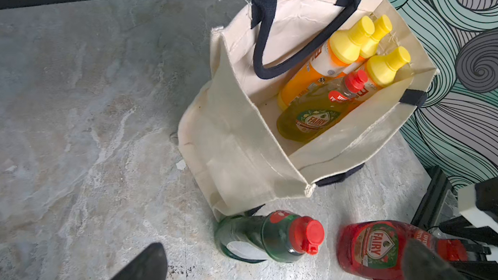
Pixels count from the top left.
- What lateral correction lines the TCP up with the yellow-green Fairy bottle at pixel (310, 117)?
- Best guess: 1.9 inches right.
- Quick one: is the cream shopping bag at pixel (243, 125) leftward of the tool tip? Yes or no?
- Yes
- The yellow-green Fairy bottle at pixel (310, 117) — how far ahead of the fingertips along the approach axis?
- About 12.7 inches along the axis.
- Forward distance along the approach axis, fingertips to the cream shopping bag at pixel (243, 125)?
- Still 4.7 inches.
